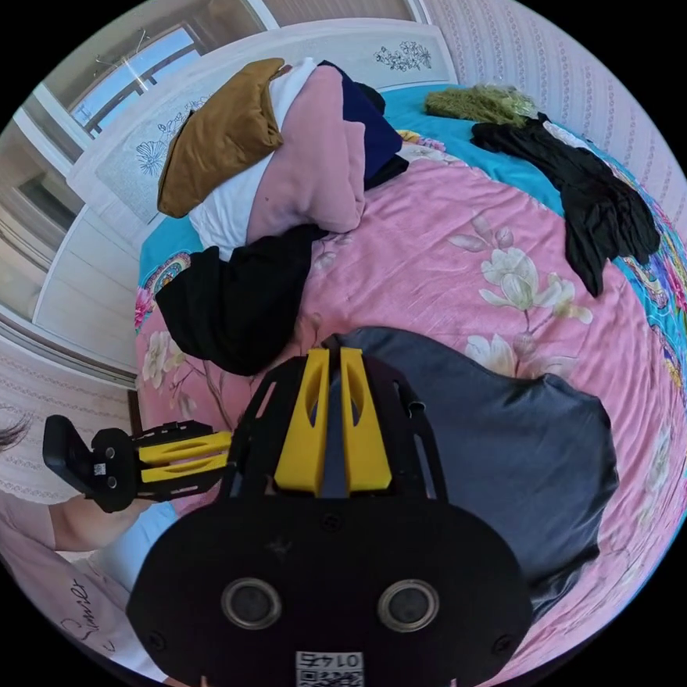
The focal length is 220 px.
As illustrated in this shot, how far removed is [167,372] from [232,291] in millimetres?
207

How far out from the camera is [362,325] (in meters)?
0.24

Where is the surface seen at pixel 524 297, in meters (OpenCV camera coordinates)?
(0.212, -0.054, 0.202)

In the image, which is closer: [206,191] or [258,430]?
[258,430]

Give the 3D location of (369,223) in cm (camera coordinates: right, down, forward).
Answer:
(3.9, -17.3, 29.0)

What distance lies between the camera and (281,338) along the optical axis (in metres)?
0.25

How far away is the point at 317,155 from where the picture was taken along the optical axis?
7.67 inches

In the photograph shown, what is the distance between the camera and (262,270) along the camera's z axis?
0.23m

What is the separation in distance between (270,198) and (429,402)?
310 mm

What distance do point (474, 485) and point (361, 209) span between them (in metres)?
0.37

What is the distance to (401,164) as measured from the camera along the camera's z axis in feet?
0.96

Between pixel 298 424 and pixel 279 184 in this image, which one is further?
pixel 279 184

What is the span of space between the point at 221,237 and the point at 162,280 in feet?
1.00

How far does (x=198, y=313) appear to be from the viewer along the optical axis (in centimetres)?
24.6

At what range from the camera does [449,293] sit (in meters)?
0.23

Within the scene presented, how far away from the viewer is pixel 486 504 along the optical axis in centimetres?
15.2

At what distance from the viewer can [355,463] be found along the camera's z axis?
2.46 inches

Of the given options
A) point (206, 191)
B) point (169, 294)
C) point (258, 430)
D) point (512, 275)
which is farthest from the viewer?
point (169, 294)

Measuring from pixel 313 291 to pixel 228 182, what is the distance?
203 millimetres

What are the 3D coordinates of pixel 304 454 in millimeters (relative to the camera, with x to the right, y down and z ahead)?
(-12, 36, 64)

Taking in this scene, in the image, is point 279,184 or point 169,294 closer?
point 279,184

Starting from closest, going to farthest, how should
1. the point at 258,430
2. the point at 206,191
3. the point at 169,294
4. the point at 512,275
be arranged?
1. the point at 258,430
2. the point at 512,275
3. the point at 206,191
4. the point at 169,294

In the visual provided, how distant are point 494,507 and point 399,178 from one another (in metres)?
0.48
